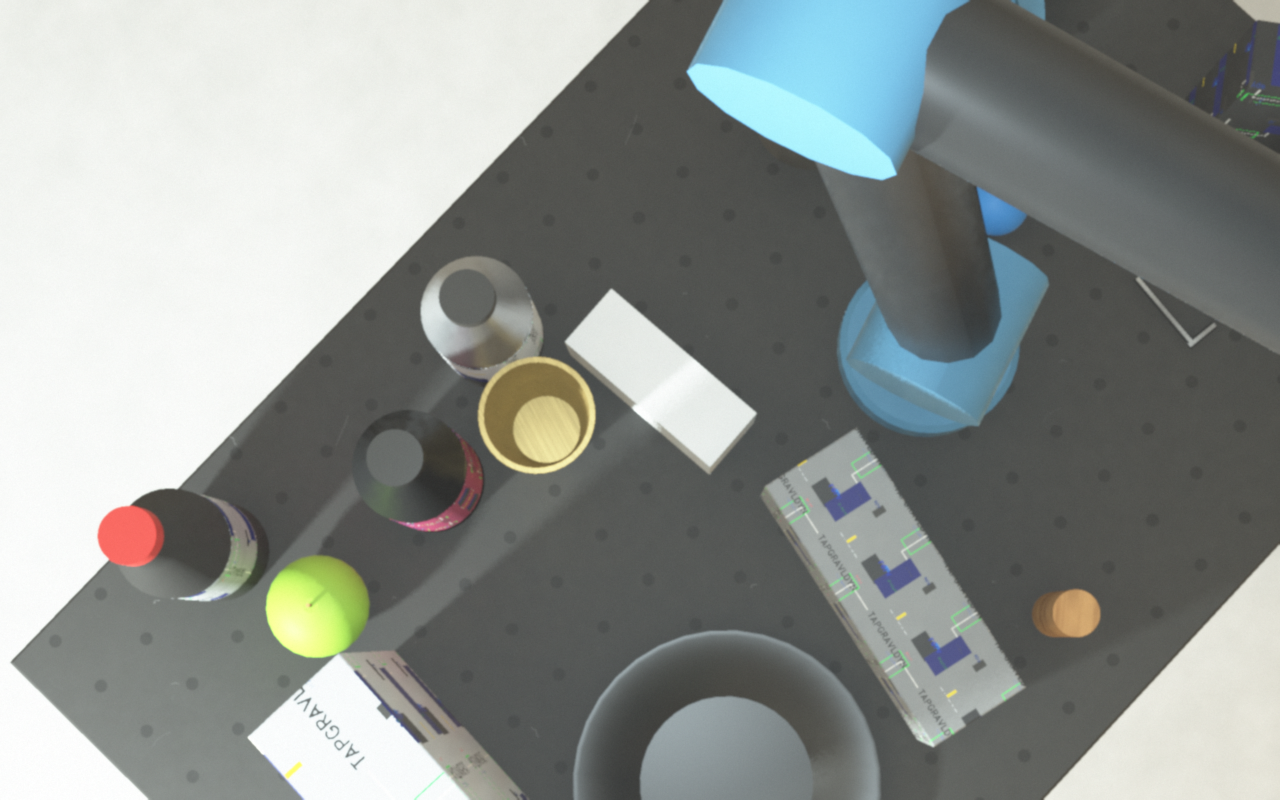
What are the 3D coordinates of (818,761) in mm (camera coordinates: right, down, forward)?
(106, 215, 1357)

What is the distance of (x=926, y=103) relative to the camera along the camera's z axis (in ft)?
2.558

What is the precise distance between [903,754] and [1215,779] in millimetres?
799

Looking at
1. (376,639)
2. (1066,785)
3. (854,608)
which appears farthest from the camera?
(1066,785)

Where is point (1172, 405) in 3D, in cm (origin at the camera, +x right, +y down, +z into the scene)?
(32.2, 0.3, 138.0)

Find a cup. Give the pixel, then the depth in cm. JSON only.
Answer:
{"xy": [536, 415], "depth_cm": 138.4}

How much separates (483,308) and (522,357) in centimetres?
10.2

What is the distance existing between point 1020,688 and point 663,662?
0.216 metres

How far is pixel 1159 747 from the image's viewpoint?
2066 mm

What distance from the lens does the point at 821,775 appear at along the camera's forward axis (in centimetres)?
135.6

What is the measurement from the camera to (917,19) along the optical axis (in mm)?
765

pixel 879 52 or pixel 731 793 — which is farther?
pixel 731 793

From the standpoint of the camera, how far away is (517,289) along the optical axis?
1.265 meters

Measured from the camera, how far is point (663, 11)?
1.412 metres

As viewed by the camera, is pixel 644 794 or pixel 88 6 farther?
pixel 88 6

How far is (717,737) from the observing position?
1.362 metres

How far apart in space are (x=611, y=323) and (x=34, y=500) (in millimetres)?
962

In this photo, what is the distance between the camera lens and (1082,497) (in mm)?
1376
